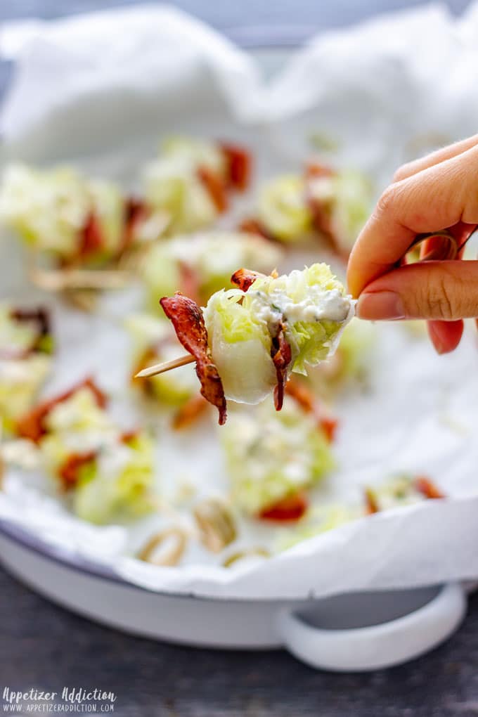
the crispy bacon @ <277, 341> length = 47mm.
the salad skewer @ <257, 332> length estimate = 74mm.
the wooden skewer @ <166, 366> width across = 3mm.
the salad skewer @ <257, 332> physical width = 47mm.
